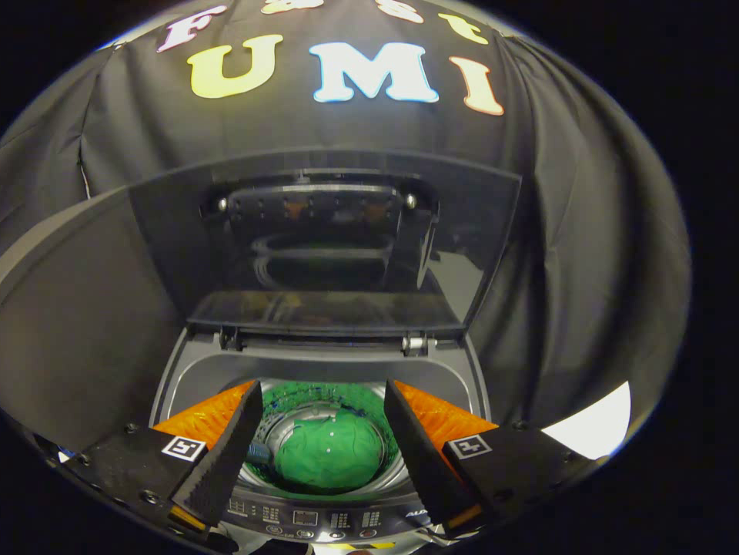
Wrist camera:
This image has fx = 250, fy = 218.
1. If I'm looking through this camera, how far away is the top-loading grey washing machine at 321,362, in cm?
Approximately 27.3 centimeters.
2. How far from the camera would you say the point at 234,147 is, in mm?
Around 571 millimeters.
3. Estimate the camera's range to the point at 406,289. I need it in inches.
About 9.9 inches.
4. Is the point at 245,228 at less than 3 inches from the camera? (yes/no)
no
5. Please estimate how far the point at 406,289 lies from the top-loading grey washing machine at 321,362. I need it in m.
They're about 0.137 meters apart.
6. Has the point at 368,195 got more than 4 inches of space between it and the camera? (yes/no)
yes
